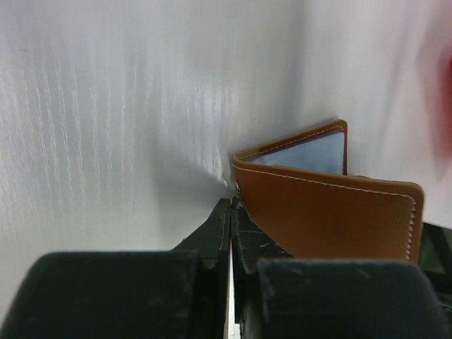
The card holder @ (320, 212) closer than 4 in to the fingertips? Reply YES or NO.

YES.

